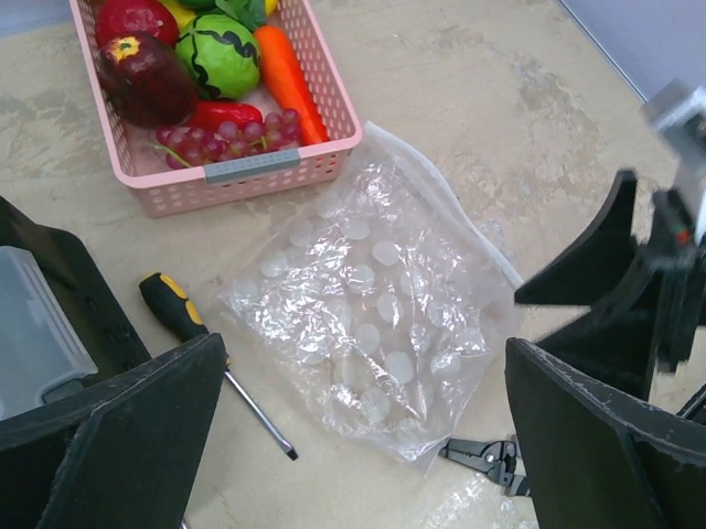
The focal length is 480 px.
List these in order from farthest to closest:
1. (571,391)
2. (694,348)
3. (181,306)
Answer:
(694,348) > (181,306) > (571,391)

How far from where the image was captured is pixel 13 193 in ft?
1.461

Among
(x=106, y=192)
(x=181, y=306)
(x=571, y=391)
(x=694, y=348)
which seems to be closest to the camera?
(x=571, y=391)

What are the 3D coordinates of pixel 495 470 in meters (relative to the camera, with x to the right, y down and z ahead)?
(0.132, 0.190, 0.428)

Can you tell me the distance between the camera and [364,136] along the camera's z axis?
0.540 m

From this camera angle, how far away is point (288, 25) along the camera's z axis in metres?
0.529

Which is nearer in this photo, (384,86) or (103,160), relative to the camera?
(103,160)

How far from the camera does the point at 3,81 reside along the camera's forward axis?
484 mm

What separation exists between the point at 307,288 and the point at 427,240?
140 millimetres

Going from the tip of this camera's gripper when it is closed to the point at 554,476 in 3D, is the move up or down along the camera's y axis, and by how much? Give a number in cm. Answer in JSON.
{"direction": "down", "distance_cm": 2.2}

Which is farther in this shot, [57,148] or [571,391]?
[57,148]

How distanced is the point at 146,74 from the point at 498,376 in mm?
417

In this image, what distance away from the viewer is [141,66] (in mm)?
393

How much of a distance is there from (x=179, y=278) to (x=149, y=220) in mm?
64

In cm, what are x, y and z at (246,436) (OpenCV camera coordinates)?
(-8.9, 14.6, 40.7)

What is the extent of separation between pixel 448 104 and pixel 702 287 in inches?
16.24

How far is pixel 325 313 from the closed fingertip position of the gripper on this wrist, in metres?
0.312

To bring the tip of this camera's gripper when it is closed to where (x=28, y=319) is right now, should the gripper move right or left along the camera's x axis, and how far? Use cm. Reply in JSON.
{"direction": "left", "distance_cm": 14.5}

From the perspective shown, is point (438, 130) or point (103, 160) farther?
point (438, 130)

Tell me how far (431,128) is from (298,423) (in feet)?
1.192

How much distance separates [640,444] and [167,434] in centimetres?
9.7

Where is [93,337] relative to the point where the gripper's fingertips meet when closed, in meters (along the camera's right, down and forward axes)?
(-0.147, 0.016, 0.125)

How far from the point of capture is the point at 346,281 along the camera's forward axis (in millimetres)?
474

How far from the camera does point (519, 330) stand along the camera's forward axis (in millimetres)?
490

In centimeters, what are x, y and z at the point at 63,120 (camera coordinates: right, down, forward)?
(-28.0, -14.0, 48.0)

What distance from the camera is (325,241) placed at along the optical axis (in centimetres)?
48.5

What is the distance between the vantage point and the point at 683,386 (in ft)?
1.653
